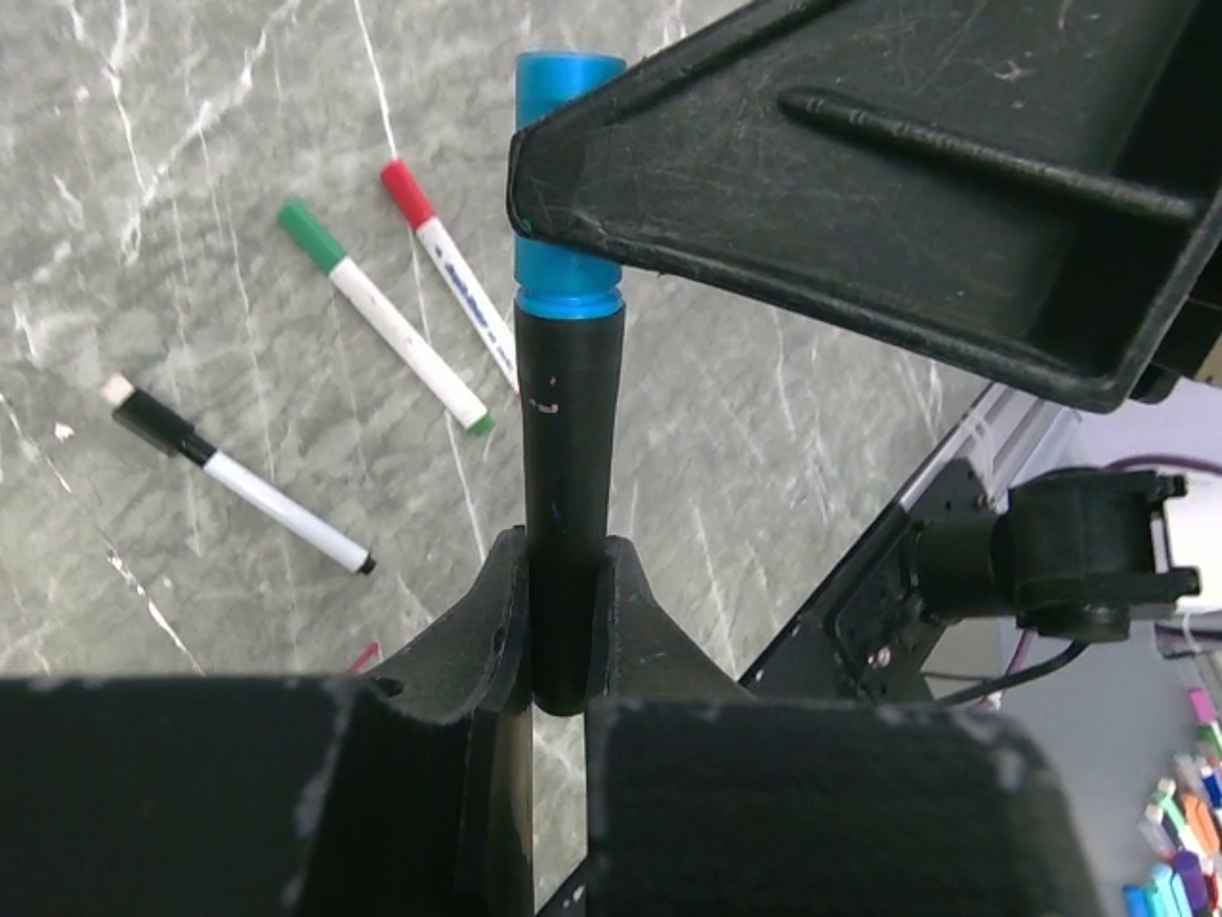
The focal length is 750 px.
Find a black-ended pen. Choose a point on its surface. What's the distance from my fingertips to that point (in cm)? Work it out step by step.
Where the fingertips would meet: at (578, 552), depth ≈ 14.9 cm
Black-ended pen: at (172, 434), depth ≈ 26.1 cm
Ahead = object depth - fingertip depth = 26.1 - 14.9 = 11.2 cm
Right of the fingertips ≈ -14.7 cm
Down from the fingertips ≈ -2.8 cm
Total distance = sqrt(ahead^2 + right^2 + down^2) = sqrt(11.2^2 + (-14.7)^2 + (-2.8)^2) = 18.7 cm
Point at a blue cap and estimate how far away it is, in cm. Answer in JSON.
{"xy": [566, 285], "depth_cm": 10.2}
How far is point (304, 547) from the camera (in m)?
0.286
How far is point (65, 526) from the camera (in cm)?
24.6
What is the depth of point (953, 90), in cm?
8.7
